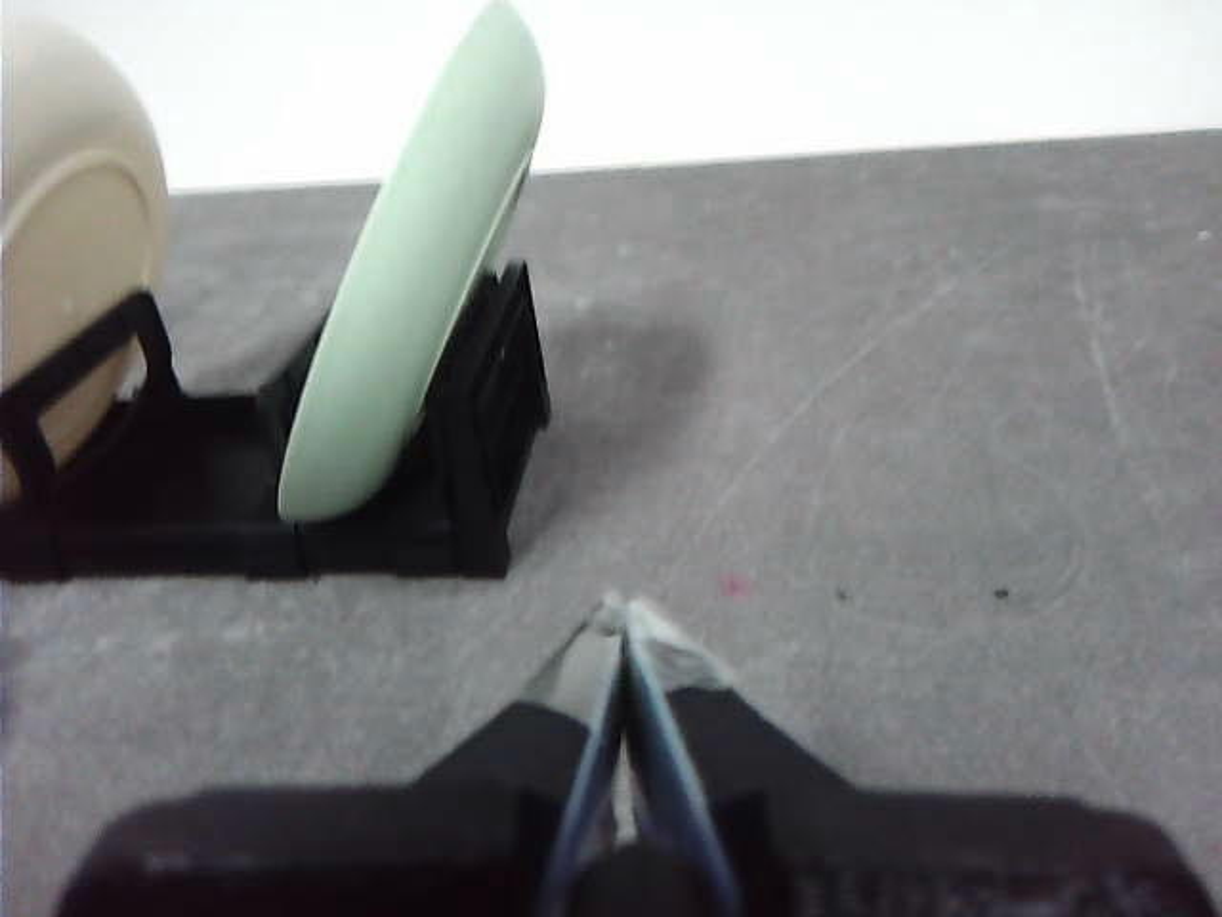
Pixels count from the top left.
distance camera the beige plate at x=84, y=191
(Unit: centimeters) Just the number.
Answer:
31.8
